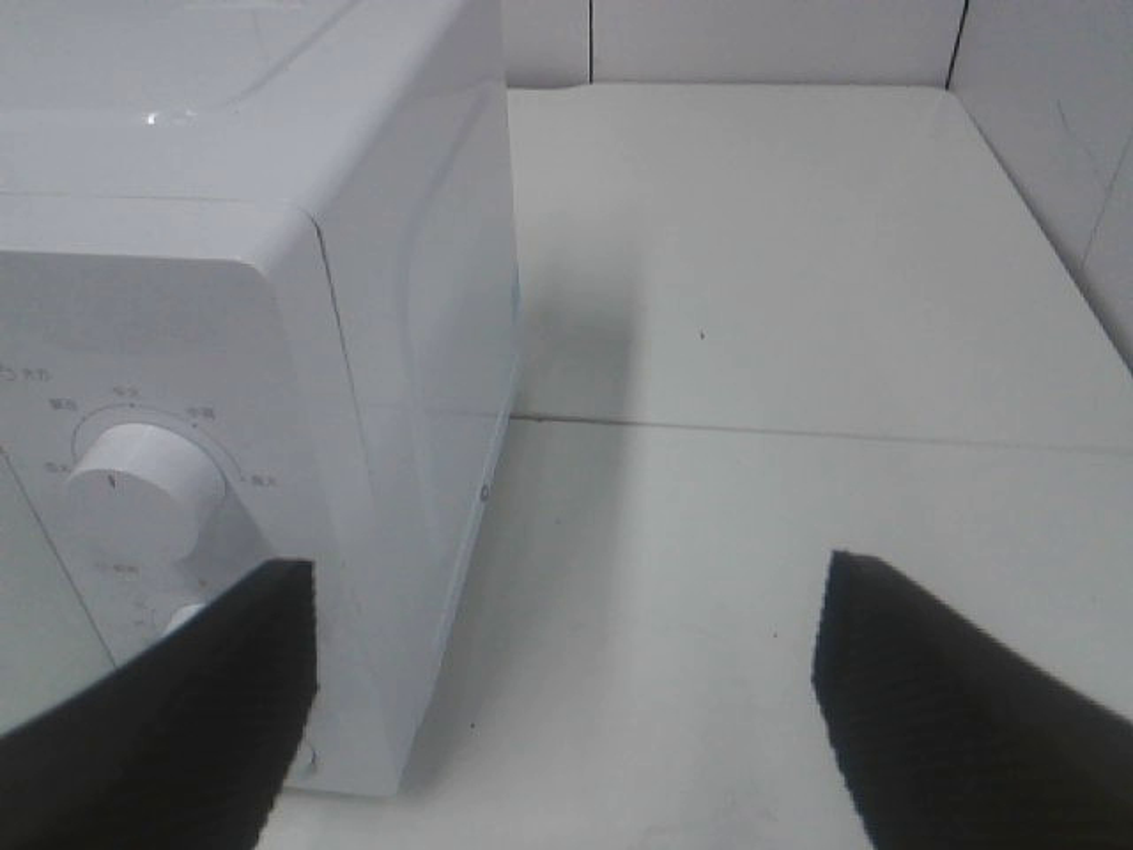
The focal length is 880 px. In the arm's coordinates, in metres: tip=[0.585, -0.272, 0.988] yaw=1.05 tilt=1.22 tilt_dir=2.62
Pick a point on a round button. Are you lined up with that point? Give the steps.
Round button: pixel (144, 487)
Spot straight below the gripper: below the picture
Offset right in the picture ≈ -0.106 m
Offset up in the picture ≈ 0.089 m
Picture right, in the arm's axes = (cos(yaw), sin(yaw)) = (cos(1.05), sin(1.05)) = (0.498, 0.867)
Picture up, in the arm's axes = (-sin(yaw), cos(yaw)) = (-0.867, 0.498)
Move = offset right * picture right + offset up * picture up = -0.106 * (0.498, 0.867) + 0.089 * (-0.867, 0.498) = (-0.130, -0.048) m
Goal = tip + move = (0.585, -0.272) + (-0.130, -0.048) = (0.455, -0.320) m
Length of the move = sqrt((-0.130)^2 + (-0.048)^2) = 0.139 m
Lined up (within 0.02 m)? 0.139 >= 0.02, so no
